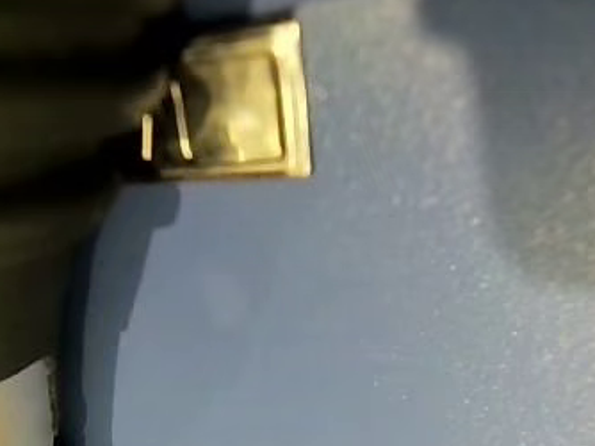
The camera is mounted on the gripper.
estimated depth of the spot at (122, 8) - 7.4 cm
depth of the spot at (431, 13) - 7.5 cm
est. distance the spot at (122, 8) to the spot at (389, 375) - 6.5 cm
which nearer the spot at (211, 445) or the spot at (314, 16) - the spot at (314, 16)
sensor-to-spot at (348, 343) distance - 9.2 cm
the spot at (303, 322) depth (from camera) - 9.3 cm
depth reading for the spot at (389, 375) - 9.0 cm
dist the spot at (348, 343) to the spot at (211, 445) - 3.7 cm
